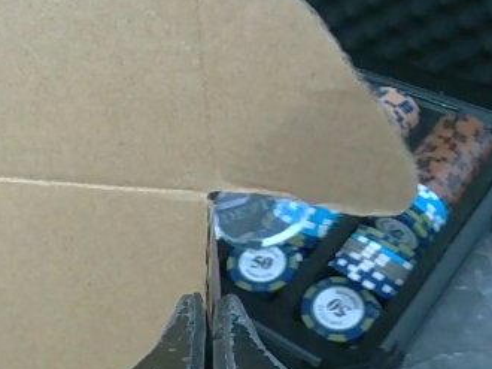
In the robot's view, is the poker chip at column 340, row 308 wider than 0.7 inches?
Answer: Yes
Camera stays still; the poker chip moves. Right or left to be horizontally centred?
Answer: Left
